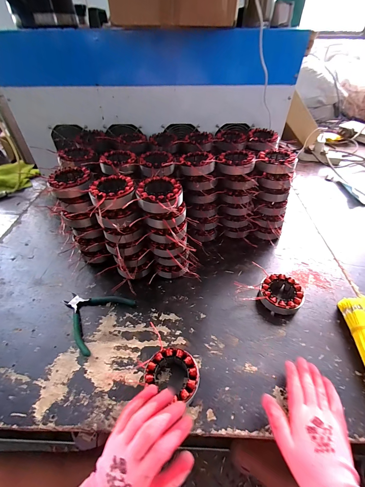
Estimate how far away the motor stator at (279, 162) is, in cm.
54.3
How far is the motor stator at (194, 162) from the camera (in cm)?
53.8
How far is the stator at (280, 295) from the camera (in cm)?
49.6
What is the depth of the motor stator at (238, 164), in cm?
54.3
